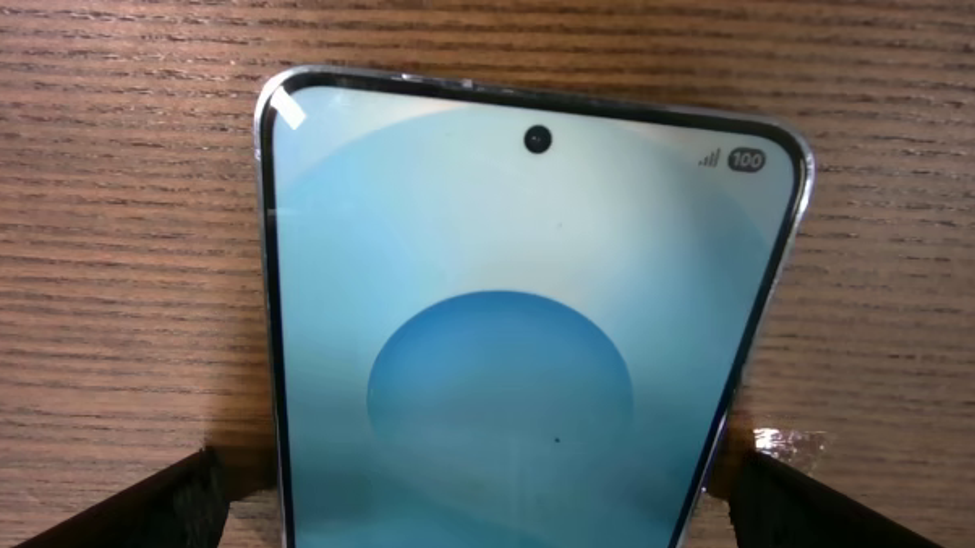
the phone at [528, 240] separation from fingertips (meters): 0.05
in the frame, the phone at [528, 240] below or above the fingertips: above
